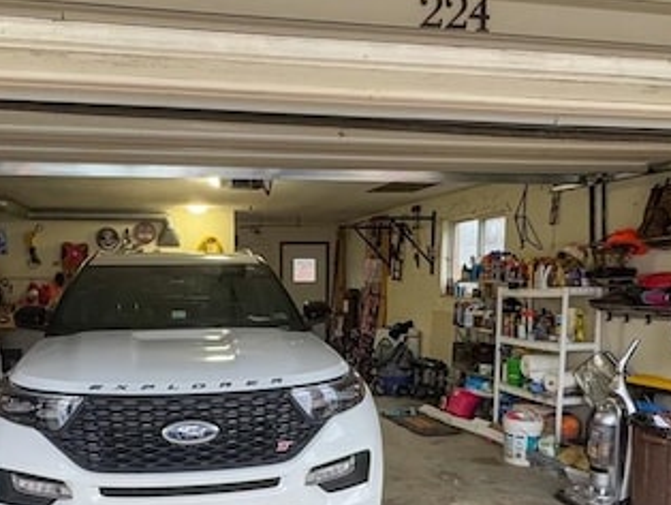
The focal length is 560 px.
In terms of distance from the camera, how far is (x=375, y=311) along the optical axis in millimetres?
9070

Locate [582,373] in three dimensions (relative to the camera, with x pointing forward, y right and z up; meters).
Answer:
(3.96, 1.56, -0.83)

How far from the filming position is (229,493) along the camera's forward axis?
2012 mm

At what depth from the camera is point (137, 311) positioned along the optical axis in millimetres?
3036

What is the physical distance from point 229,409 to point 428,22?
4.77ft

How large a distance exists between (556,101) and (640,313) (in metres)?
2.85

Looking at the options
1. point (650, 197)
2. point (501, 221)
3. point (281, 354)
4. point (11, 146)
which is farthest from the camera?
point (501, 221)

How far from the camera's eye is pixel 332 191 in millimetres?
6655

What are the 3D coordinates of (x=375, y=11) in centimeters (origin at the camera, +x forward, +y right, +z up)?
(178, 8, 66)

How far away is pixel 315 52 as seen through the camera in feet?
5.62

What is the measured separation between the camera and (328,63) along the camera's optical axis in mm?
1744

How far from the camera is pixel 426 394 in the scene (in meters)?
6.98

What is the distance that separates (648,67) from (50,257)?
267 inches

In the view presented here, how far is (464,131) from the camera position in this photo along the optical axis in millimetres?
2968

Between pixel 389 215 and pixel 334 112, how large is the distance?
21.7 feet

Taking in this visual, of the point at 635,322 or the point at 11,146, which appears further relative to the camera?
the point at 635,322

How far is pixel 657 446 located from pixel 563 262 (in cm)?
209

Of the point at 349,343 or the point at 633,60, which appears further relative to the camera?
the point at 349,343

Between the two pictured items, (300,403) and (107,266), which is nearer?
(300,403)

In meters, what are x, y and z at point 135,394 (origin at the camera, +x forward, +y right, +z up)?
(2.02, -0.77, -0.55)

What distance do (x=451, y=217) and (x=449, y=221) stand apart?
86mm

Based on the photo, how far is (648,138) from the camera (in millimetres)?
3372

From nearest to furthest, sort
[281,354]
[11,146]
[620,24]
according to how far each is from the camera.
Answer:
[620,24] < [281,354] < [11,146]
